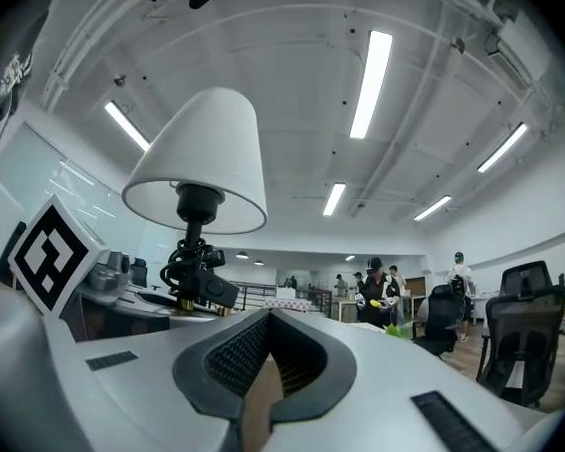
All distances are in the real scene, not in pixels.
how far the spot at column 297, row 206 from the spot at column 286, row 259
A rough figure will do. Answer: 1.9 meters
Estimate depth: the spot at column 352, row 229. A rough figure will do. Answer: 4.5 meters
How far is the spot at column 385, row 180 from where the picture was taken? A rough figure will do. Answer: 2.9 meters
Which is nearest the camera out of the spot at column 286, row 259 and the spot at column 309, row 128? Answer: the spot at column 309, row 128
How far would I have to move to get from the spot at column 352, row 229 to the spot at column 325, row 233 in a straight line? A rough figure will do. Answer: 0.9 meters
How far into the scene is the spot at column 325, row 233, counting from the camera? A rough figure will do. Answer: 4.5 meters
